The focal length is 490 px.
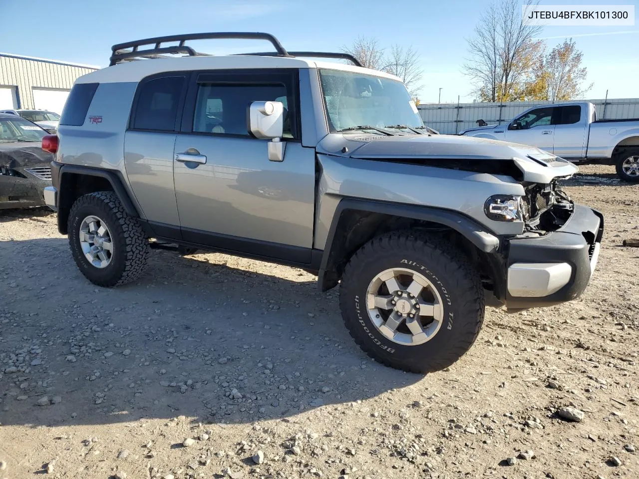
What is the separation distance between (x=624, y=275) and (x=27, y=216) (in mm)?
8819

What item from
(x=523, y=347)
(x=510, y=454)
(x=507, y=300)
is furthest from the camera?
(x=523, y=347)

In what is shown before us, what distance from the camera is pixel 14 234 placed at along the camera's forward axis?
6.98m

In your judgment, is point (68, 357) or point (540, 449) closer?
point (540, 449)

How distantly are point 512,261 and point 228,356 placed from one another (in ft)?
6.85

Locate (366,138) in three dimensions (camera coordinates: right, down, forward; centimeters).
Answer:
(34, -73, 352)

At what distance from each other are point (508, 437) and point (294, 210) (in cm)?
202

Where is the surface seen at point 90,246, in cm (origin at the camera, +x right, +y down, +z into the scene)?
(-233, 7, 495)

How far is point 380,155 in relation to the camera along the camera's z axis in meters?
3.22

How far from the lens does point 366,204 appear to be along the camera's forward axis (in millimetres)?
3229

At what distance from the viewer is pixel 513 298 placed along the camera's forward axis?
2982mm

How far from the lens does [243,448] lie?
2.59 meters

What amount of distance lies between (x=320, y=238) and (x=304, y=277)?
1810mm

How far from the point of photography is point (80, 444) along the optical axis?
2.63m

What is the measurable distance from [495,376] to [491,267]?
78cm

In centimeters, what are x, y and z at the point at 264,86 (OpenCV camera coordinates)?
(-43, -120, 379)

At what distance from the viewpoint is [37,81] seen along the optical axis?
36812 mm

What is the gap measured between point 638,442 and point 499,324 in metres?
1.55

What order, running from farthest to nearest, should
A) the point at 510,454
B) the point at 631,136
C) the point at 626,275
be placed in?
1. the point at 631,136
2. the point at 626,275
3. the point at 510,454

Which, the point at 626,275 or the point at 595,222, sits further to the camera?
the point at 626,275

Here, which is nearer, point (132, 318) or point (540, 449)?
point (540, 449)

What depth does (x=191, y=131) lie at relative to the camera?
4.11 metres

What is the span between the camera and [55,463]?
2479mm
